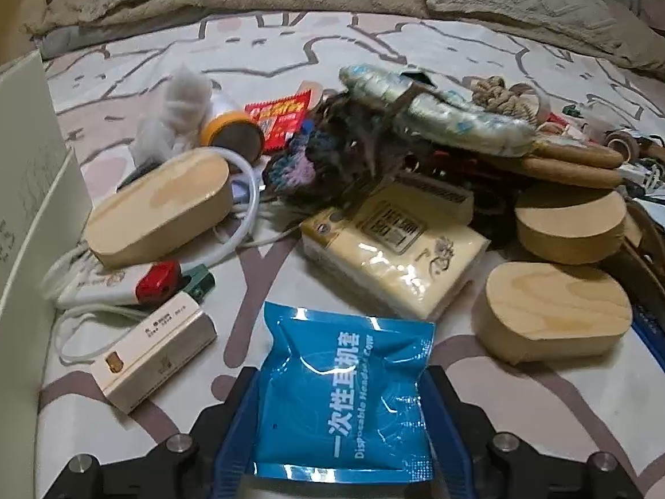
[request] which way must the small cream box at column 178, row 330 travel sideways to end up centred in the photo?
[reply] right
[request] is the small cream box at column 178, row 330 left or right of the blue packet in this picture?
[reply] left
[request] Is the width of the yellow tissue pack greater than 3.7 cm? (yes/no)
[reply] yes
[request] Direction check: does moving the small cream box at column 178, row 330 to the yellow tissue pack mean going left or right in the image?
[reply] right
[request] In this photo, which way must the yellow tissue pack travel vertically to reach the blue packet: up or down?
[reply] down
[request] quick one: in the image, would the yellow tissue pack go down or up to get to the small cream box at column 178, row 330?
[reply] down
